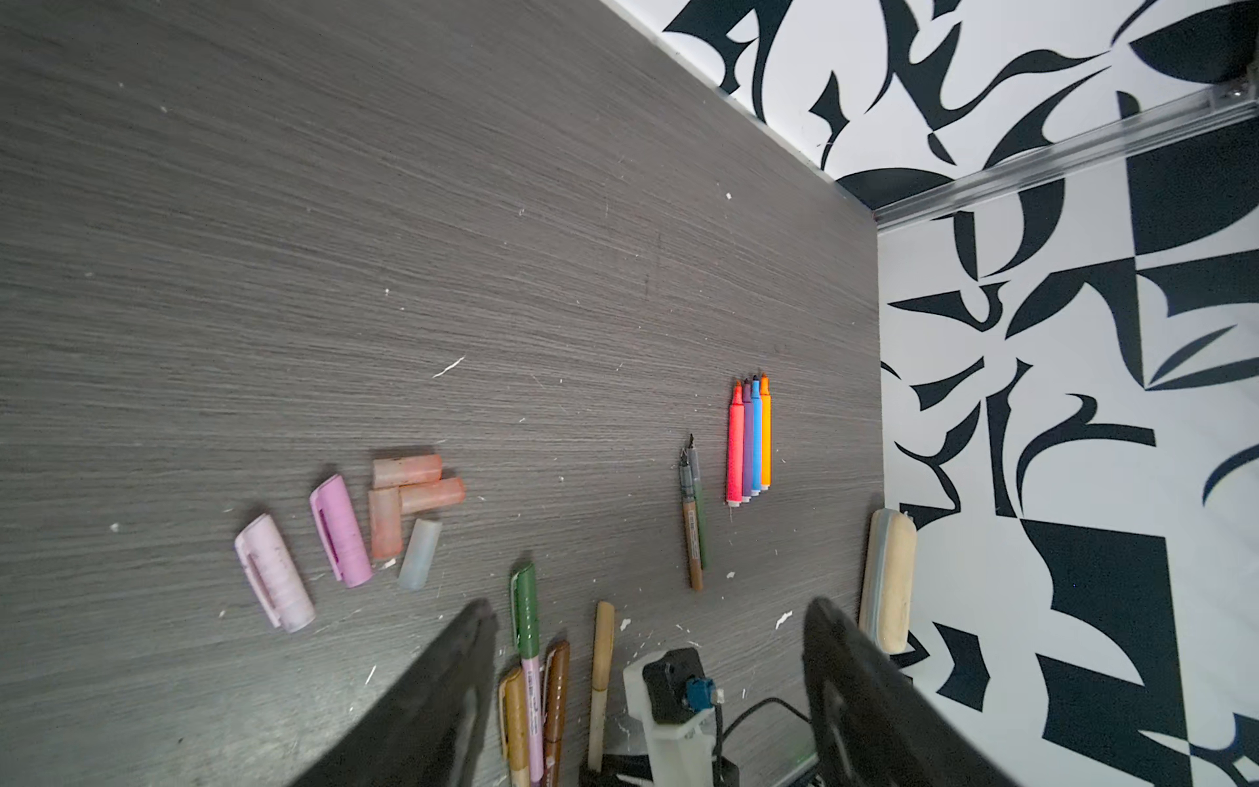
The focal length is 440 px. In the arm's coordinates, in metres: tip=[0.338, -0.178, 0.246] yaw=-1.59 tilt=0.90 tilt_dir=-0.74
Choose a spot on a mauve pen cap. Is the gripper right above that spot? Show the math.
Mauve pen cap: pixel (273, 578)
Spot straight below the gripper: (402, 517)
Error right in the image: about -0.057 m
Error up in the image: about -0.023 m
Image right, in the arm's axes = (cos(yaw), sin(yaw)) = (cos(-1.59), sin(-1.59)) = (-0.019, -1.000)
Image up, in the arm's axes = (-sin(yaw), cos(yaw)) = (1.000, -0.019)
Move = error right * image right + error up * image up = -0.057 * (-0.019, -1.000) + (-0.023) * (1.000, -0.019) = (-0.022, 0.057) m
Target = tip + move = (0.338, -0.178) + (-0.022, 0.057) = (0.316, -0.121) m
Length of the move = sqrt((-0.022)^2 + 0.057^2) = 0.061 m
Lined up (within 0.02 m)? 0.061 >= 0.02, so no
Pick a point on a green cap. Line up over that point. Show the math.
Green cap: pixel (526, 578)
Spot straight below the gripper: (402, 517)
Error right in the image: about 0.082 m
Error up in the image: about -0.045 m
Image right, in the arm's axes = (cos(yaw), sin(yaw)) = (cos(-1.59), sin(-1.59)) = (-0.019, -1.000)
Image up, in the arm's axes = (-sin(yaw), cos(yaw)) = (1.000, -0.019)
Move = error right * image right + error up * image up = 0.082 * (-0.019, -1.000) + (-0.045) * (1.000, -0.019) = (-0.047, -0.081) m
Target = tip + move = (0.338, -0.178) + (-0.047, -0.081) = (0.291, -0.259) m
Length of the move = sqrt((-0.047)^2 + (-0.081)^2) = 0.094 m
Lined up to begin with (within 0.02 m)? 0.094 >= 0.02, so no
